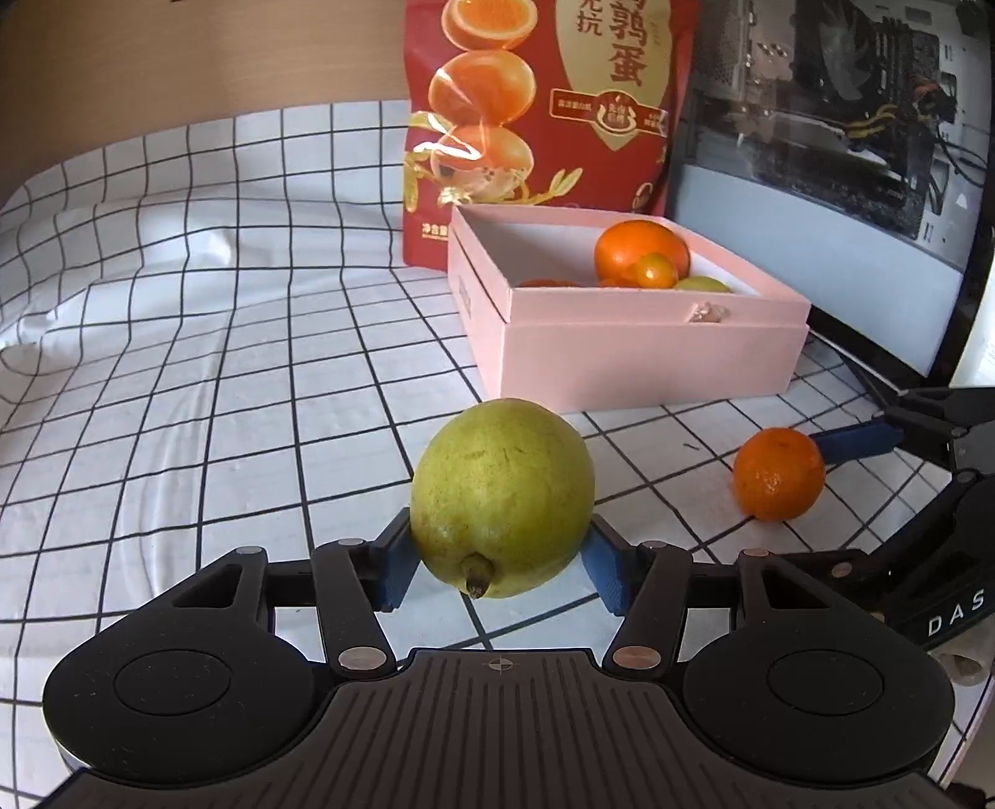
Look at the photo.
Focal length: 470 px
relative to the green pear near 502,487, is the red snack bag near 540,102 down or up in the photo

up

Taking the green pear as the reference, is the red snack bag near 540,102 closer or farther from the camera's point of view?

farther

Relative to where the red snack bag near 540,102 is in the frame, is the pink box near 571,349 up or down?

down

